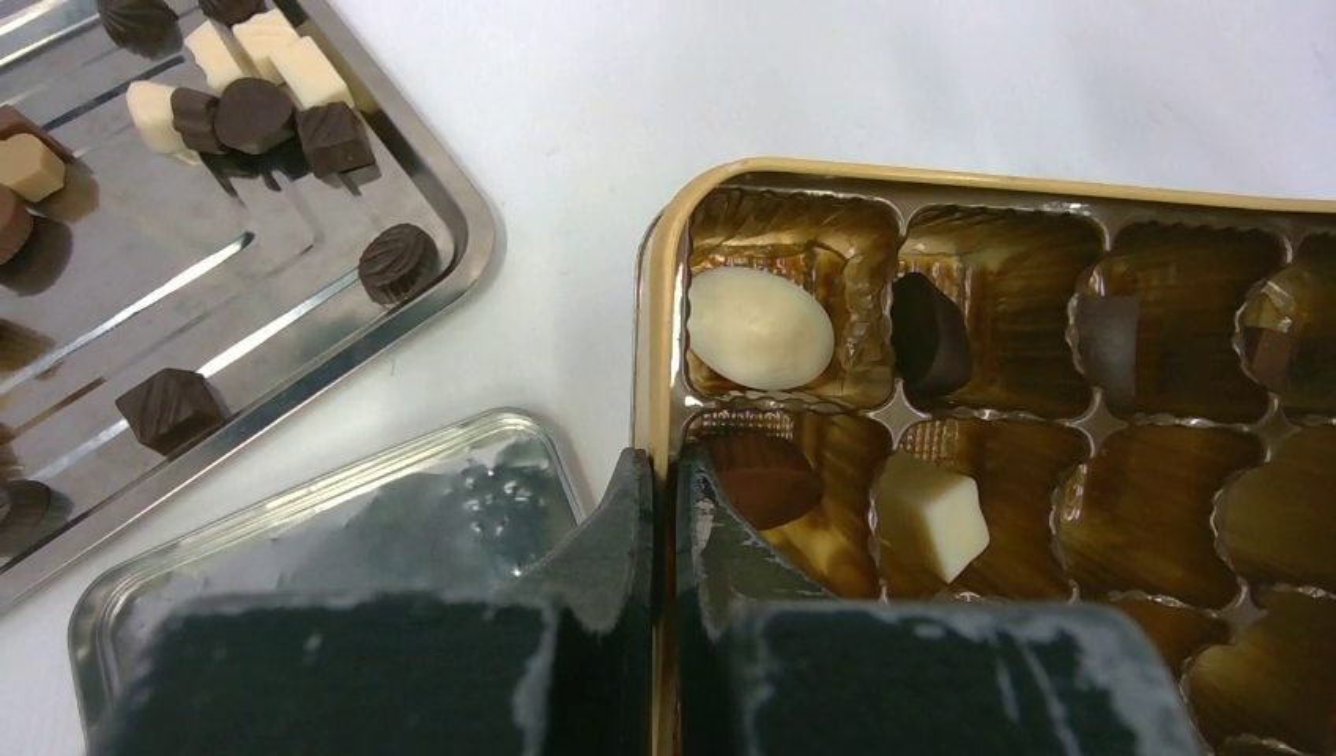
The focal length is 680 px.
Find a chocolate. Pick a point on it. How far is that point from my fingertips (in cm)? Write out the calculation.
Where the fingertips would meet: at (669, 465), depth ≈ 14.9 cm
Chocolate: at (169, 408), depth ≈ 26.1 cm
Forward = object depth - fingertip depth = 26.1 - 14.9 = 11.2 cm
Right of the fingertips ≈ -19.5 cm
Down from the fingertips ≈ -0.8 cm
Distance = √(forward² + right² + down²) = √(11.2² + (-19.5)² + (-0.8)²) = 22.5 cm
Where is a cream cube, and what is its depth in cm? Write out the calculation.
Position in the image: (930, 515)
Edges: (910, 557), (952, 472)
Span in the image = √((952 - 910)² + (557 - 472)²) = 95 px
Physical span ≈ 2.2 cm
Distance = focal length · physical span / span in the image = 680 · 2.2 / 95 = 15.7 cm
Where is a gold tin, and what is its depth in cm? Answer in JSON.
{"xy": [1157, 492], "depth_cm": 16.9}
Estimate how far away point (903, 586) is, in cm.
16.4
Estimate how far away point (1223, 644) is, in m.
0.165
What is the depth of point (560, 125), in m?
0.318
